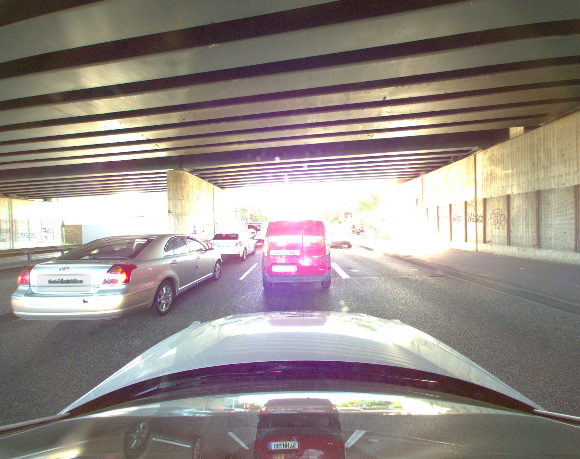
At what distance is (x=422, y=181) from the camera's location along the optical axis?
47.7ft

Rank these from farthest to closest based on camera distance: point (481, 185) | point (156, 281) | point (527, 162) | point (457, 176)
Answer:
1. point (457, 176)
2. point (481, 185)
3. point (527, 162)
4. point (156, 281)

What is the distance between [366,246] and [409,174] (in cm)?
675

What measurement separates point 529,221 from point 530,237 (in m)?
0.59

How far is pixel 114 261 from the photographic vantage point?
3.30 meters

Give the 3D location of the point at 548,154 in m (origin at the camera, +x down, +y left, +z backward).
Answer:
(-2.42, -8.50, -7.26)

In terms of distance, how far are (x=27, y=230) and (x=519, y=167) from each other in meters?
36.6

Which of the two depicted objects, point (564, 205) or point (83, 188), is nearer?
point (564, 205)

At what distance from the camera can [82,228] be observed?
27037 mm

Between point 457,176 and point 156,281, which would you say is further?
point 457,176

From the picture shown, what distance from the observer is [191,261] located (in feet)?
16.0

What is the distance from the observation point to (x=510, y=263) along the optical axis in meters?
7.22

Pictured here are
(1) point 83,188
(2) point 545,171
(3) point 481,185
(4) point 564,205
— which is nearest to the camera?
(4) point 564,205

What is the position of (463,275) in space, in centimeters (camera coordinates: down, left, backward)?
(135, -496, -634)

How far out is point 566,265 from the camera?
6.34m

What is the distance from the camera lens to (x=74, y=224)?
27.0 meters

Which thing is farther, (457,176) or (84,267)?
(457,176)

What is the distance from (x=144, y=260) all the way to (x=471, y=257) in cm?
1075

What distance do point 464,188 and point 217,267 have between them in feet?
39.8

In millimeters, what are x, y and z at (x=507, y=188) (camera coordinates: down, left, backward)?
(-1557, -8539, -8678)

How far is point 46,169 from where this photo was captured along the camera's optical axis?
48.7ft

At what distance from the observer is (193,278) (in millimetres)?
5031

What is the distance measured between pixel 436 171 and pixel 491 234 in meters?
5.12
